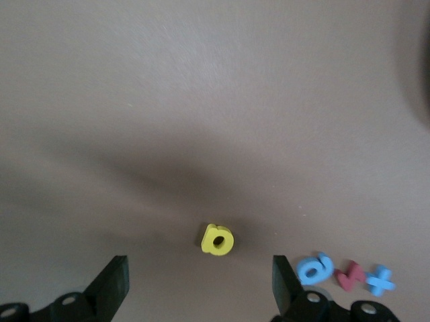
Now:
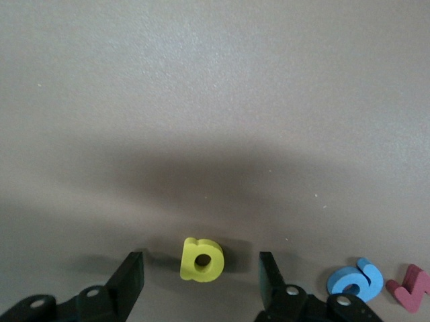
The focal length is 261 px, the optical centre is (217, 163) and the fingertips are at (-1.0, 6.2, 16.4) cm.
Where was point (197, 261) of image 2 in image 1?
[214, 240]
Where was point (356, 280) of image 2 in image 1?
[315, 266]
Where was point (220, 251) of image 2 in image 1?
[231, 235]
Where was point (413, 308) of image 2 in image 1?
[349, 289]
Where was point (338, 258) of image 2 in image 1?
[306, 250]
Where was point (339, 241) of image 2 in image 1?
[308, 239]
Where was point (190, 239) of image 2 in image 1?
[212, 224]
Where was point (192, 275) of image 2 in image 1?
[210, 249]
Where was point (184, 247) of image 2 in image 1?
[207, 229]
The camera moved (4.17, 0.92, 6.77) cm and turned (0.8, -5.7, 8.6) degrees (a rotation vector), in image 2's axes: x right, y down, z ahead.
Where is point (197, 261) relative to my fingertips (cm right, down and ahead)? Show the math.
In image 1: (214, 240)
Lens distortion: small
Corrected for the turn = (214, 240) rotated by (-0.8, 5.7, -8.6) degrees = (252, 242)
Disparity in x = 252 - 197 = 55 px
Pixels from centre = 252 - 217 = 35 px
Depth = (focal length * move right - pixels from centre * move ahead) / disparity = (261 * 4.17 - 35 * 6.77) / 55 = (1088.37 - 236.95) / 55 = 851.42 / 55 = 15.5 cm
Right of the camera = (x - centre x) * depth / focal length = (197 - 217) * 15.5 / 261 = -1.2 cm
Down from the camera = (y - centre y) * depth / focal length = (261 - 163) * 15.5 / 261 = 5.8 cm
From the fingertips = (right, down, depth) - fingertips = (-1.2, 5.8, 15.5) - (-1.0, 6.2, 16.4) = (-0.2, -0.4, -0.9) cm
Between the fingers? yes
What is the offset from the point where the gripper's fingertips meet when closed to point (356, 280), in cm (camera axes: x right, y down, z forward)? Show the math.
In image 1: (315, 266)
Lens distortion: small, but the parallax is too slight for a reliable depth
Depth ≈ 15.9 cm
Right of the camera ≈ 8.6 cm
Down from the camera ≈ 7.2 cm
From the fingertips = (right, down, depth) - fingertips = (8.6, 7.2, 15.9) - (-1.0, 6.2, 16.4) = (9.6, 1.0, -0.5) cm
Between the fingers? no
